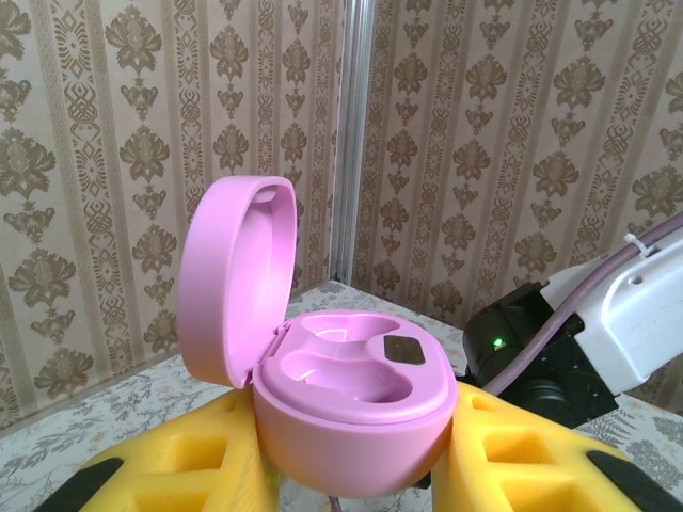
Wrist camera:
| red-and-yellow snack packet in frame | No |
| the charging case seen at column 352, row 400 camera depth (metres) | 0.07 |
